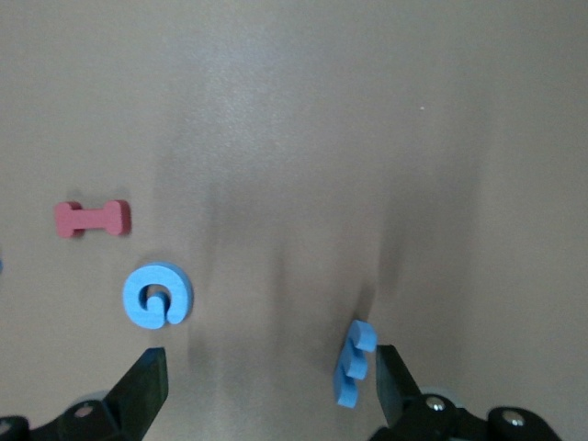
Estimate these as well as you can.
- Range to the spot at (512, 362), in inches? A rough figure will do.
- About 7 in
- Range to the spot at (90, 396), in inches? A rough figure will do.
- About 7 in
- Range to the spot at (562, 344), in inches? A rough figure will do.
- About 7 in
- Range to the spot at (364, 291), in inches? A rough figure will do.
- About 7 in
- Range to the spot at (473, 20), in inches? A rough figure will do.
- About 7 in
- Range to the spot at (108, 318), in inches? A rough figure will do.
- About 7 in
